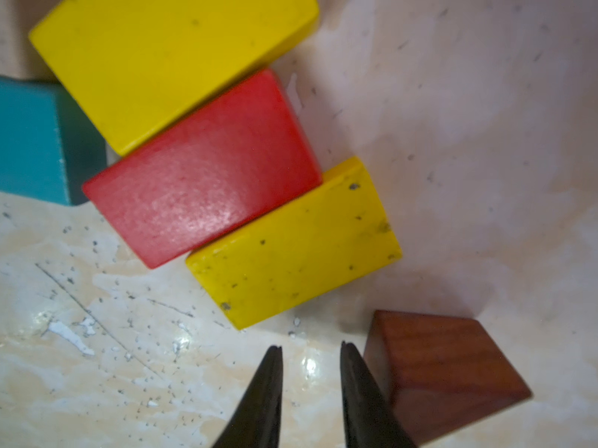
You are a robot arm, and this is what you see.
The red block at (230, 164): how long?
2.4 inches.

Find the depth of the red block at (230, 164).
2.7 inches.

